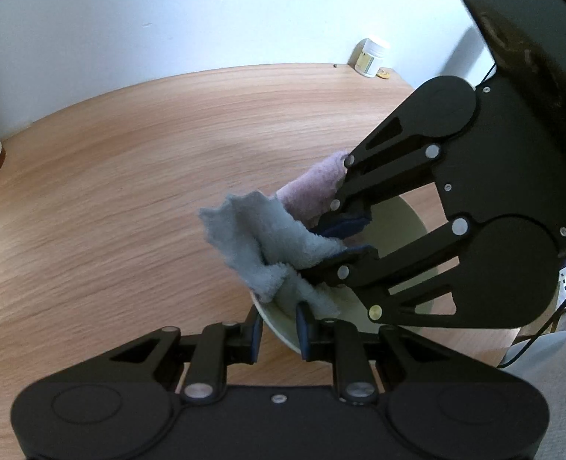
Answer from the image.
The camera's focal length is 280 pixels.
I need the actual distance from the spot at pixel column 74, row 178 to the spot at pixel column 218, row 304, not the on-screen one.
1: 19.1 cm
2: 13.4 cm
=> 1
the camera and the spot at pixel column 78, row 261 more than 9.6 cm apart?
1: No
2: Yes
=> 2
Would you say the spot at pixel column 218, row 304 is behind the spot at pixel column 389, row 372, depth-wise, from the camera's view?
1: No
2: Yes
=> 2
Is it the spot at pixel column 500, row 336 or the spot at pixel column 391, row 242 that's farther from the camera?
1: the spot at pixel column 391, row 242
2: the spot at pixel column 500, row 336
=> 2
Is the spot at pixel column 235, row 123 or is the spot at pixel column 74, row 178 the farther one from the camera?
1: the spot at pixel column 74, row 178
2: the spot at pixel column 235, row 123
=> 2
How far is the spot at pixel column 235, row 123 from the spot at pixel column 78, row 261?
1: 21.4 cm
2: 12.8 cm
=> 1
